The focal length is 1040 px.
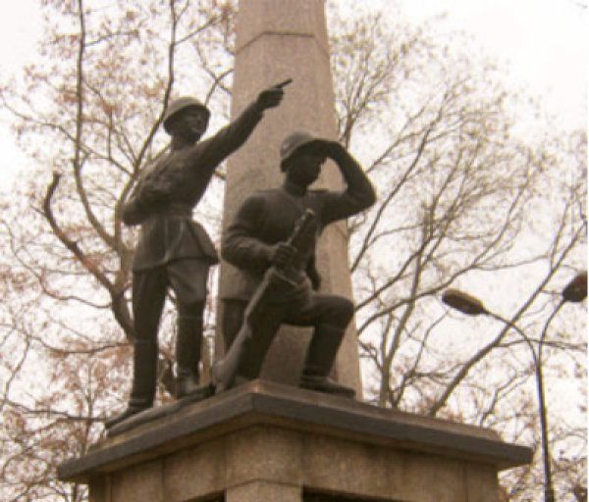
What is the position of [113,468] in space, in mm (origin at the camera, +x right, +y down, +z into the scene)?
(-1042, 1250, 5984)

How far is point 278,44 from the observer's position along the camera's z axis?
7680 millimetres

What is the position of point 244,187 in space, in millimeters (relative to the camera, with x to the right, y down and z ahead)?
(-340, -434, 7137)

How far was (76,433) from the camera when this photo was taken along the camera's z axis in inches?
726

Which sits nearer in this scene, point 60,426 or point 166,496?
point 166,496

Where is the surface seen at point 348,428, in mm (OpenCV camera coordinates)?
(277, 922, 5383)

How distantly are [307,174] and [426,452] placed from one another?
1.78 meters

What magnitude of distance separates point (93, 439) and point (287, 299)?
15473 millimetres

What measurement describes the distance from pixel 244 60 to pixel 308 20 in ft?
1.93

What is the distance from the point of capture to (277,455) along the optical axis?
5184 millimetres

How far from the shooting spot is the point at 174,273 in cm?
629

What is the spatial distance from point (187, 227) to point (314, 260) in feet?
2.62

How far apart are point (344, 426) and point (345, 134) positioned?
15.6m

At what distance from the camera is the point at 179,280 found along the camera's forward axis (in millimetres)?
6254

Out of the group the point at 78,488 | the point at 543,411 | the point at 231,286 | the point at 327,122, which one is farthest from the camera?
the point at 78,488

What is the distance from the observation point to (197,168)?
21.0 feet

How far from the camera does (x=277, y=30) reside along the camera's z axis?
25.4 feet

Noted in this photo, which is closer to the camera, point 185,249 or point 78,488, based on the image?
point 185,249

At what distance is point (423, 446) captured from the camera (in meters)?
5.73

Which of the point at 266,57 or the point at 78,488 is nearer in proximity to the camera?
the point at 266,57

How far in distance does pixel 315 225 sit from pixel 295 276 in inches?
12.1

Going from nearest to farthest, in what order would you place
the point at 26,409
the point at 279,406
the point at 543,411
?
the point at 279,406 < the point at 543,411 < the point at 26,409

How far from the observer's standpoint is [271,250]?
18.9 feet
